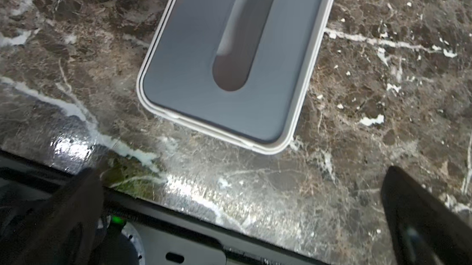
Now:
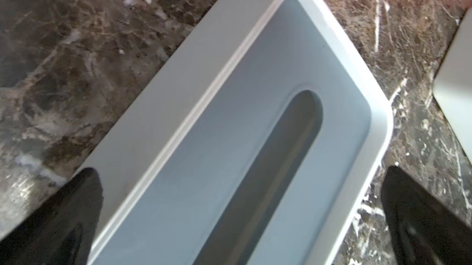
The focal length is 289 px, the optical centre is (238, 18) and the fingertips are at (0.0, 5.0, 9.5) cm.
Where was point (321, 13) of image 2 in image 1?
out of view
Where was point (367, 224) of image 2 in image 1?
[394, 55]
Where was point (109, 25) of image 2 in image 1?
out of view
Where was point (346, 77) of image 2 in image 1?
out of view
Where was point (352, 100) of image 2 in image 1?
out of view
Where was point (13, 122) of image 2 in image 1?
[115, 19]
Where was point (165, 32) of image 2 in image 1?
out of view
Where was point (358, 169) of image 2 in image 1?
out of view
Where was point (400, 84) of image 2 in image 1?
out of view
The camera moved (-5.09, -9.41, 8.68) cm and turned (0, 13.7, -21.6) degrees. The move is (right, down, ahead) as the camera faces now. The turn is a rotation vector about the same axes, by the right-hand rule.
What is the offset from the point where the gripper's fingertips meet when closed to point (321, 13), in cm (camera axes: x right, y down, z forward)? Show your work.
Same point in image 1: out of view, so can't triangulate
Estimated depth ≈ 14.7 cm
Right of the camera = (x − centre x) × depth / focal length = (321 − 238) × 14.7 / 289 = 4.2 cm
Down from the camera = (y − centre y) × depth / focal length = (13 − 18) × 14.7 / 289 = -0.3 cm
From the fingertips = (right, down, depth) − fingertips = (4.2, -0.3, 14.7) − (0.0, 5.0, 9.5) = (4.2, -5.3, 5.2) cm
Between the fingers? no
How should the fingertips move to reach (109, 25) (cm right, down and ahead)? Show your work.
Same point in image 1: out of view, so can't triangulate
Estimated depth ≈ 15.0 cm
Right of the camera = (x − centre x) × depth / focal length = (109 − 238) × 15.0 / 289 = -6.7 cm
Down from the camera = (y − centre y) × depth / focal length = (25 − 18) × 15.0 / 289 = 0.4 cm
From the fingertips = (right, down, depth) − fingertips = (-6.7, 0.4, 15.0) − (0.0, 5.0, 9.5) = (-6.7, -4.6, 5.5) cm
Between the fingers? no
